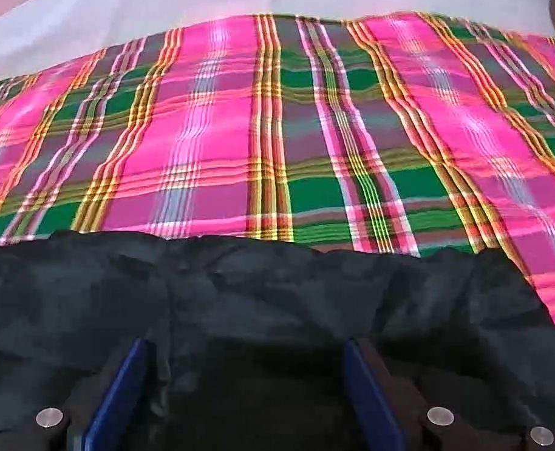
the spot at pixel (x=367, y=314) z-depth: 128 mm.
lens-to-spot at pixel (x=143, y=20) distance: 529 mm.
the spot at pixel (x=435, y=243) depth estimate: 213 mm.
